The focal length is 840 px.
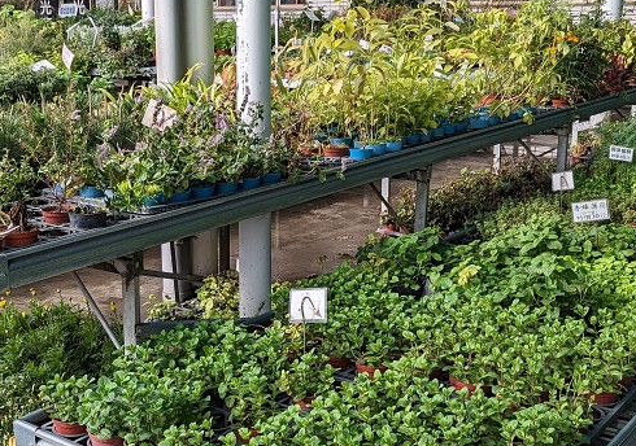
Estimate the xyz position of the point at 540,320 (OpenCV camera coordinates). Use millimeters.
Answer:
(754, 338, 2962)

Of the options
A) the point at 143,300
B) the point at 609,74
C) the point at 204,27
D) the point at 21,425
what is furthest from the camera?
the point at 609,74

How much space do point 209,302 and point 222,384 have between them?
158cm

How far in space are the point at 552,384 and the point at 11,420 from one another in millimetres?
1994

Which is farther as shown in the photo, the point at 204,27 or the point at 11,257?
the point at 204,27

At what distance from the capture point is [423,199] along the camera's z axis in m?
5.36

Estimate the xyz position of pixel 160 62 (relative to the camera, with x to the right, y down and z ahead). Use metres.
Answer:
(-0.88, -0.89, 4.61)

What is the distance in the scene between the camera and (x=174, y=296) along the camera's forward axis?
15.7 ft

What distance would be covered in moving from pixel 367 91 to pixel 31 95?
3758 millimetres

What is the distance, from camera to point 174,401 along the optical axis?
234 cm

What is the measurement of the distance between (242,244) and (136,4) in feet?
36.6

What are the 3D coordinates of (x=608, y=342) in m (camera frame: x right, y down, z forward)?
(0.88, 0.37, 2.68)

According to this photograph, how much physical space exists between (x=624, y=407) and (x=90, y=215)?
1.88 meters

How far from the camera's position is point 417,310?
9.83 ft

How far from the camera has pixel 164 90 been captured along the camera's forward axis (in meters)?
4.21

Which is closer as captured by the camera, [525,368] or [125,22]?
[525,368]

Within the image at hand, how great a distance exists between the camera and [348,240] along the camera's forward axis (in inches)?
294

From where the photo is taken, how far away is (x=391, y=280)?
3392 millimetres

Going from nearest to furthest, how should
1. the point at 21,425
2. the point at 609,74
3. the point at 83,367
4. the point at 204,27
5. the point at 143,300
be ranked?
1. the point at 21,425
2. the point at 83,367
3. the point at 204,27
4. the point at 143,300
5. the point at 609,74

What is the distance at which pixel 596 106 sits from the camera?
6.34 metres

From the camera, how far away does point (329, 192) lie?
3977 mm

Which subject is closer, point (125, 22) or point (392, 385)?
point (392, 385)

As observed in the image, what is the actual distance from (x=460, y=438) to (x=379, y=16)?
26.2ft
